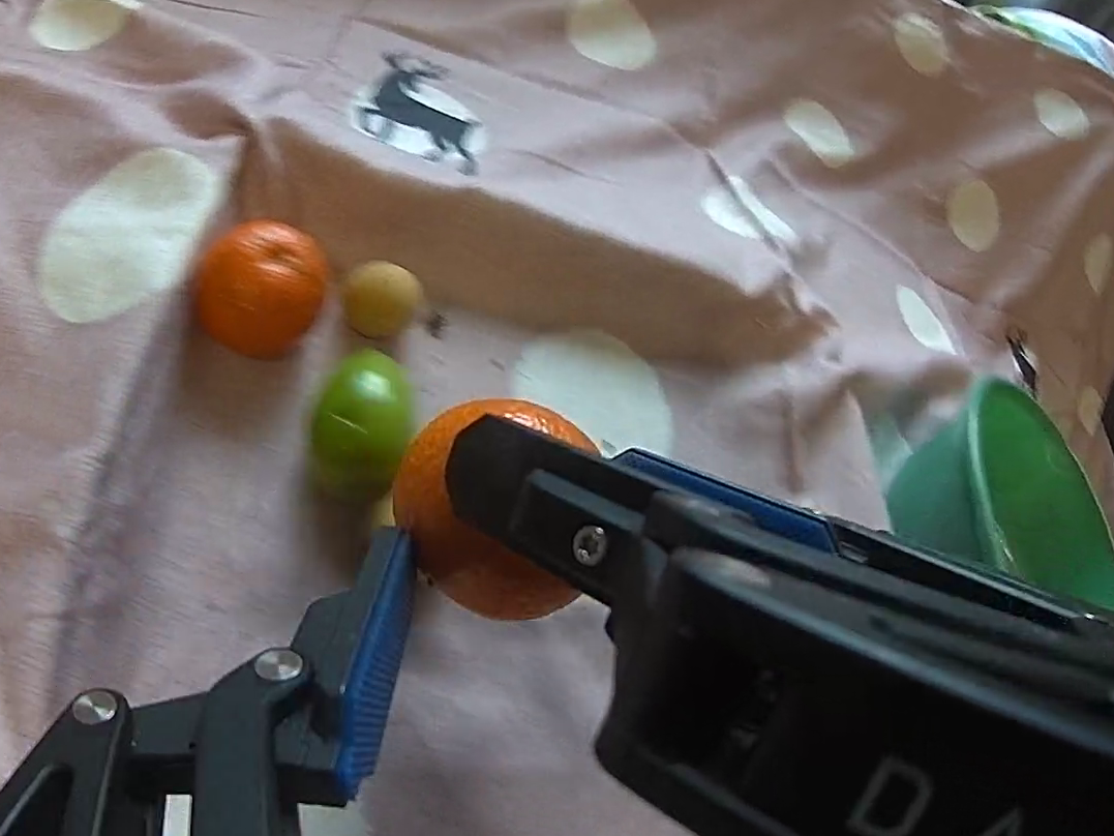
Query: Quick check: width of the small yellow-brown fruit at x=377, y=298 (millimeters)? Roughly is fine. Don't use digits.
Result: twenty-eight millimetres
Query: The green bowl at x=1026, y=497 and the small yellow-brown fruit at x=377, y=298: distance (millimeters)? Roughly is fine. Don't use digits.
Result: three hundred seventy-nine millimetres
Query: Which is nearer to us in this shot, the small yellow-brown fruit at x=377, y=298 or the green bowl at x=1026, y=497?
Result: the small yellow-brown fruit
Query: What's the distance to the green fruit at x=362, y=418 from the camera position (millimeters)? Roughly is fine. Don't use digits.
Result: one hundred sixty-seven millimetres
